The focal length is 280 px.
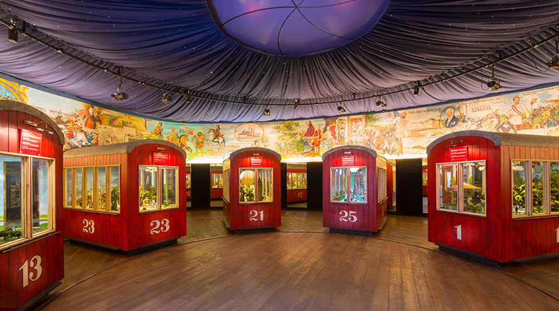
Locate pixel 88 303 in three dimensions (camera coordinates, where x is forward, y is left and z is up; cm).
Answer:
(427, 290, -225)

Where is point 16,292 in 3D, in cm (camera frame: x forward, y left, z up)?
(367, 344, -180)

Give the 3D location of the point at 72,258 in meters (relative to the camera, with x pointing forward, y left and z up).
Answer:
(6.45, 4.75, -2.37)

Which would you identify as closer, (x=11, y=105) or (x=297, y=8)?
(x=11, y=105)

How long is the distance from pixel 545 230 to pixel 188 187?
15545 mm

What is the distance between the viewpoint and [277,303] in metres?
4.27

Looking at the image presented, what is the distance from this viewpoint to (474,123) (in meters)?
10.8

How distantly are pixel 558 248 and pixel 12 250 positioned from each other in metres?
10.0

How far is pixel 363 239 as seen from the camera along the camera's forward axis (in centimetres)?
835

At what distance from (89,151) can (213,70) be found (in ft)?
13.0

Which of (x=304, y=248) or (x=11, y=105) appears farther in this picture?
(x=304, y=248)

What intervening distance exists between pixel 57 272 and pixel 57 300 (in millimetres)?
471

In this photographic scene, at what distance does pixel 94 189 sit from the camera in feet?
23.9

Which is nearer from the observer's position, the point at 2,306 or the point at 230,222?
the point at 2,306

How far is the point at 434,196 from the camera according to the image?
7.08 meters

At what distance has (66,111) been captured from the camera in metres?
9.69

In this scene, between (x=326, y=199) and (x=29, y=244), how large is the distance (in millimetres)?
7390

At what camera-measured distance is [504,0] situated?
4703mm

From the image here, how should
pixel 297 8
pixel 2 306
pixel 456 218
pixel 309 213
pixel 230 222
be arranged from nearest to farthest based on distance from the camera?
1. pixel 2 306
2. pixel 297 8
3. pixel 456 218
4. pixel 230 222
5. pixel 309 213

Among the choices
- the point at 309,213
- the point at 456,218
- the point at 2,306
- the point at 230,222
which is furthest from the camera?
the point at 309,213

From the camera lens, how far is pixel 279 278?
528cm

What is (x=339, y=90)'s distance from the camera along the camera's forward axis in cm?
1001

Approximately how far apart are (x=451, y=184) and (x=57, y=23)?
8835mm
